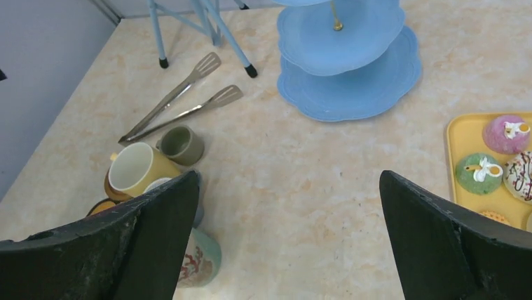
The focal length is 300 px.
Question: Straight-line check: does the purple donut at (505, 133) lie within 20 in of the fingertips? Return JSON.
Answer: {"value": true}

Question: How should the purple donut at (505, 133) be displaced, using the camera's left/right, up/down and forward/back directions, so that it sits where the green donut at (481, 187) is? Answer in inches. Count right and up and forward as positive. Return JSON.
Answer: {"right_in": -1.7, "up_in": -2.8, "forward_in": -0.6}

